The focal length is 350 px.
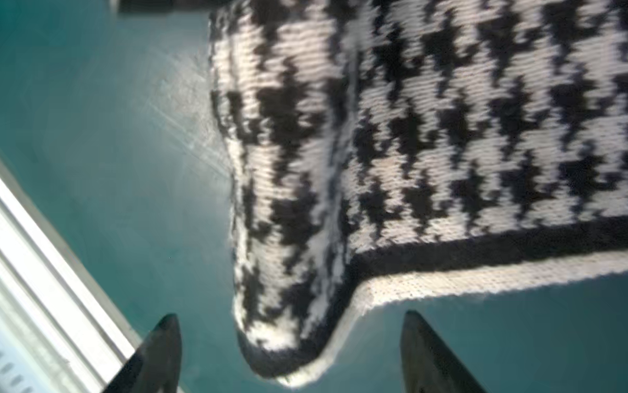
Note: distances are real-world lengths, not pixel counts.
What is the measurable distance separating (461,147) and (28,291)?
11.43 inches

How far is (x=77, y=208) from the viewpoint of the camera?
211 millimetres

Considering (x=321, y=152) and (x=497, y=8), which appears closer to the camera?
(x=321, y=152)

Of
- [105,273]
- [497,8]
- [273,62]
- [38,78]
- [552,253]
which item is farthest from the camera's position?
[105,273]

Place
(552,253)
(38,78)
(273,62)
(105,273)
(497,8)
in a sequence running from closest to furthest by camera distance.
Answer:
(273,62) < (497,8) < (552,253) < (38,78) < (105,273)

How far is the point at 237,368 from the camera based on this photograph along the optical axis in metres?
0.227

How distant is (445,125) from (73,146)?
206 millimetres

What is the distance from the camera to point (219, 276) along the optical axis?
209 millimetres

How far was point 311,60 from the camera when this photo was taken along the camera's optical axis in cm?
9.9

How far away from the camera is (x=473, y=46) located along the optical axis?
0.146 m

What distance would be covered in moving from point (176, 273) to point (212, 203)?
2.04 inches

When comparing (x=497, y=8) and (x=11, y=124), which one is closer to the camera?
(x=497, y=8)

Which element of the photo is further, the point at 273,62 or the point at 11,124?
the point at 11,124

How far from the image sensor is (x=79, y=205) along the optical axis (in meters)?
0.210

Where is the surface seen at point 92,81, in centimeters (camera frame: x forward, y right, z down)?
(18.2, -12.6, -6.1)

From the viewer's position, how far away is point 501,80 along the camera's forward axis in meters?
0.148

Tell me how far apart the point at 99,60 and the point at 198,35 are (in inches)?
2.44

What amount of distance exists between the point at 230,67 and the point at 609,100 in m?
0.148

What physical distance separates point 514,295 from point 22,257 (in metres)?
0.300

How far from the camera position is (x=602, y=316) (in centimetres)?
18.2

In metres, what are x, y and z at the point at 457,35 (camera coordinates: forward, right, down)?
(0.146, 0.059, -0.063)

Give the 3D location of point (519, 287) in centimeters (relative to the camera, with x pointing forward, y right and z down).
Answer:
(16.5, 8.7, 3.5)

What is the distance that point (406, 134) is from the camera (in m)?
0.161
